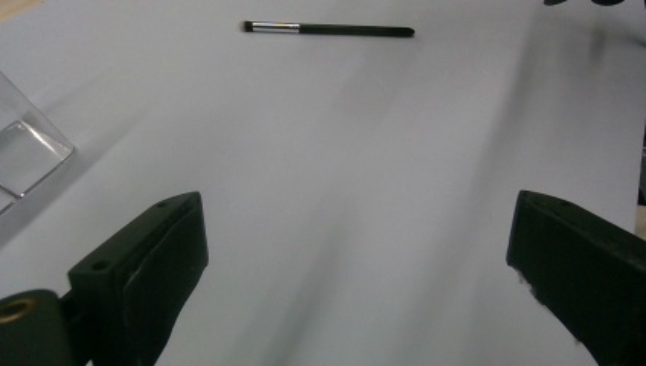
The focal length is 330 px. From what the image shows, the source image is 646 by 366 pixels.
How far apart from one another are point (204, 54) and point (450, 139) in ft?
0.68

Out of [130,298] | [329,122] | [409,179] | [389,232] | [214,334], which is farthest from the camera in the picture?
[329,122]

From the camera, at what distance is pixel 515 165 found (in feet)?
0.74

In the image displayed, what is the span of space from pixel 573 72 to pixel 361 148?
0.20 metres

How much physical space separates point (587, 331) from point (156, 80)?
28.5 centimetres

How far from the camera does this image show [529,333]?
0.17 m

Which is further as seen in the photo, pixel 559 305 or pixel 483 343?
pixel 483 343

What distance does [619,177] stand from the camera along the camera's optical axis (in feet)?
0.73

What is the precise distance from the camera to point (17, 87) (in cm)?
24.6

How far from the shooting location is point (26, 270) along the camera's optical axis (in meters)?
0.18

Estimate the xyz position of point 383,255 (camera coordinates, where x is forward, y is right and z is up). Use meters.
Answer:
(0.188, 0.034, -0.041)

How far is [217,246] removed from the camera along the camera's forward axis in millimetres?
187

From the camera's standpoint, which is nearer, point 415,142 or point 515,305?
point 515,305

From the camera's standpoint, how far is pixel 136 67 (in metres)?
0.26

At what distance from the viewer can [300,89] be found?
255 millimetres

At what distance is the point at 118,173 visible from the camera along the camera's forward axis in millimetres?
210

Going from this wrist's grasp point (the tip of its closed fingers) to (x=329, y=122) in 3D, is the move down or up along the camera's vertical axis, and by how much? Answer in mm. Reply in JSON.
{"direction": "up", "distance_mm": 51}

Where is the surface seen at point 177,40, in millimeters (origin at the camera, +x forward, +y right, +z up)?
(281, -125, 122)

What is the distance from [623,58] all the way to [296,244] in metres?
0.33

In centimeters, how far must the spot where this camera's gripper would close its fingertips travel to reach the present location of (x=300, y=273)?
8.2

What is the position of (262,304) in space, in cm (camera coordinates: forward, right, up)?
(17.2, -3.2, -6.3)

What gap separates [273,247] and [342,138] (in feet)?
0.30

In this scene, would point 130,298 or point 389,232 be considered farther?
point 389,232

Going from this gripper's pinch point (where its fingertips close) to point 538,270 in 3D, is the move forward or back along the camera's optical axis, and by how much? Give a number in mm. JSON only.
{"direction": "back", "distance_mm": 33}

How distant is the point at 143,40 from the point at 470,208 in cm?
29.0

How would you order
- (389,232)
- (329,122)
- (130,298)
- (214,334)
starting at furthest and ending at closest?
1. (329,122)
2. (389,232)
3. (214,334)
4. (130,298)

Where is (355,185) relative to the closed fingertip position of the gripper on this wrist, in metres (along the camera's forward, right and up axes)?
(0.098, 0.011, 0.006)
